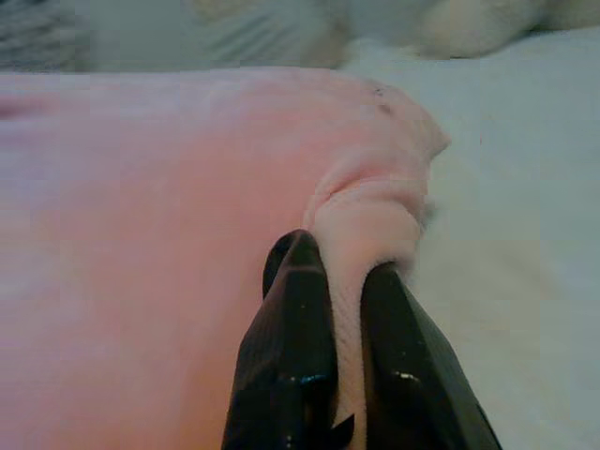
In this image, which is closer: the surface at (589, 316) or the surface at (441, 223)?
Answer:
the surface at (589, 316)
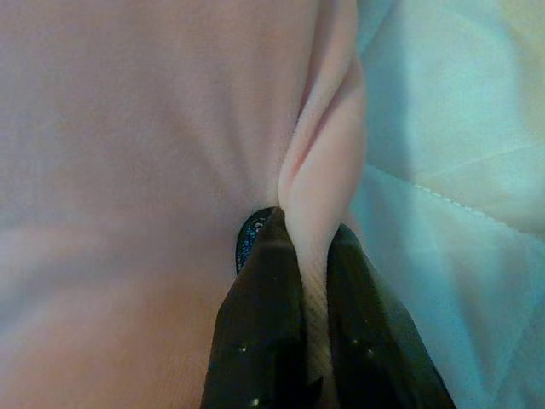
In this image, which is closer: the surface at (435, 14) or the surface at (80, 192)?
Answer:
the surface at (80, 192)
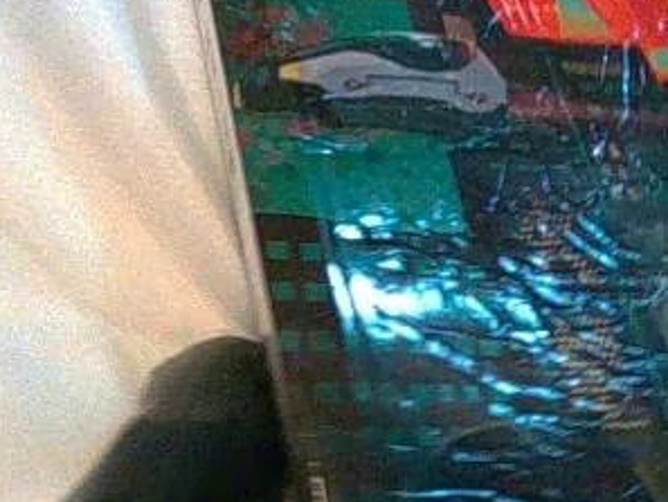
In this image, which is closer: the surface at (50, 91) or the surface at (304, 388)?
Answer:
the surface at (304, 388)
